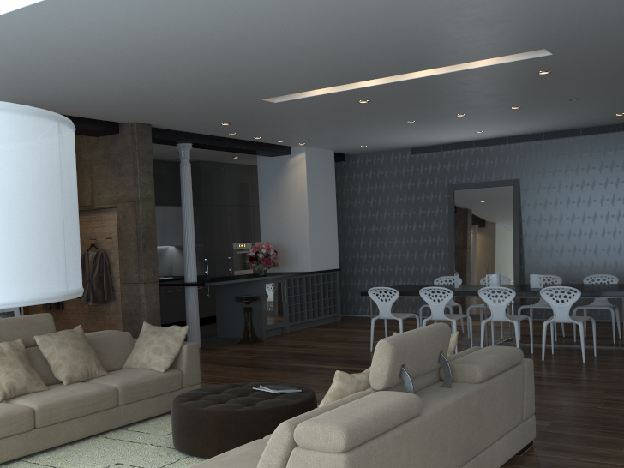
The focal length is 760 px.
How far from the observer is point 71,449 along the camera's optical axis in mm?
5374

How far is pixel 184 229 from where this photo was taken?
10.7 metres

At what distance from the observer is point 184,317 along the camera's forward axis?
13.2 meters

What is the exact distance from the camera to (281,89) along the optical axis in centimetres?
777

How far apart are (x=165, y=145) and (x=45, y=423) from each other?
679 centimetres

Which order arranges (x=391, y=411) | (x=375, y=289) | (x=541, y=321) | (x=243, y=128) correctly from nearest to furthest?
(x=391, y=411)
(x=375, y=289)
(x=243, y=128)
(x=541, y=321)

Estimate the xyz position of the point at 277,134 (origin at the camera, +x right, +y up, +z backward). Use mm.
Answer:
(-501, 1430, -10943)

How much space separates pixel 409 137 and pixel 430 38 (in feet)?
19.9

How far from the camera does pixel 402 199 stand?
44.7ft

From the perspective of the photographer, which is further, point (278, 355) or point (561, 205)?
point (561, 205)

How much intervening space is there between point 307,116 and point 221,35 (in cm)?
390

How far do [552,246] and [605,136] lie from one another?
1.85 m

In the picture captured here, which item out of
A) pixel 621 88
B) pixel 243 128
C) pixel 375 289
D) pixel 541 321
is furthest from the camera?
pixel 541 321

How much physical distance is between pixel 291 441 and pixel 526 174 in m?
10.1

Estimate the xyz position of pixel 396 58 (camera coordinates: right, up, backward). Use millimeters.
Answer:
(731, 1522, -6709)

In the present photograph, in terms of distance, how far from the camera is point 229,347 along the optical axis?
34.7 ft

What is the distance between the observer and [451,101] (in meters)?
9.02

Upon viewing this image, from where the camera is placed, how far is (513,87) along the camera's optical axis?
8377 millimetres

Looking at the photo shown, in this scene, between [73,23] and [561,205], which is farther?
[561,205]

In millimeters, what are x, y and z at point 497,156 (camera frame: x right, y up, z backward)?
(3047, 1272, -12719)

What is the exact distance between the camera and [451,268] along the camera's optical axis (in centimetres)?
1300

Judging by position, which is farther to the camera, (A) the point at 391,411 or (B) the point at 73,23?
(B) the point at 73,23

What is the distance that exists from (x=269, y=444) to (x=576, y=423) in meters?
3.34
